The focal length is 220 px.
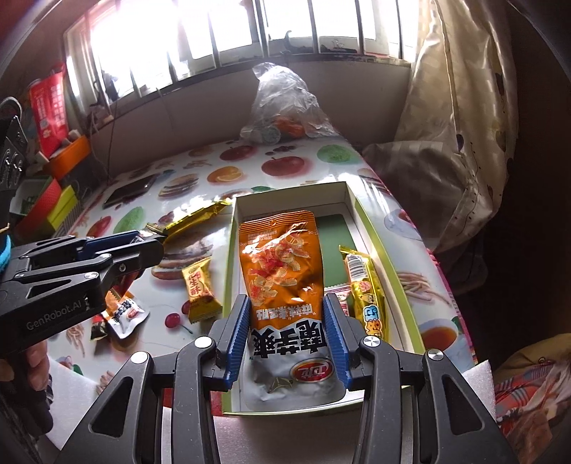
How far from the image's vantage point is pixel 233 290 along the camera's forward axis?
20.9 cm

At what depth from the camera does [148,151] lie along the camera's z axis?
58.0 centimetres

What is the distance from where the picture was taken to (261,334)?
108 millimetres

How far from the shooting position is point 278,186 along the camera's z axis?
1.159 ft

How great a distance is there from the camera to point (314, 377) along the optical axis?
0.094m

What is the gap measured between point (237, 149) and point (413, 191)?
0.465 metres

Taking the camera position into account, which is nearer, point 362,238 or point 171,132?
point 362,238

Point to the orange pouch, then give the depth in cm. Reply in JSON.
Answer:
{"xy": [282, 264], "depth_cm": 13.0}

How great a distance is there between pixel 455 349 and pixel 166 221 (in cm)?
42.9

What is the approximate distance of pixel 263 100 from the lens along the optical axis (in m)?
0.417

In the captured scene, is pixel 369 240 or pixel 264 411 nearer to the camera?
pixel 264 411

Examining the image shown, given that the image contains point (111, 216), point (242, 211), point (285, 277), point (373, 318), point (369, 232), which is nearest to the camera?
point (285, 277)

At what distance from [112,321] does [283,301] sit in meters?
0.232

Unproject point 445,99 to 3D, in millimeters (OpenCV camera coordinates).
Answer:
(468, -417, 401)

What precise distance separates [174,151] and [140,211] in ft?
1.073

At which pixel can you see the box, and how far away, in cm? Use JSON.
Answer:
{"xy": [357, 213], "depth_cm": 25.1}

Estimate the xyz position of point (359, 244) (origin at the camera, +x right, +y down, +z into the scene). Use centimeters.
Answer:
(8.6, 0.2, 24.1)

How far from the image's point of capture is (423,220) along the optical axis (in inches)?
19.44

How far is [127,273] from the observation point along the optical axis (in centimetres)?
11.2
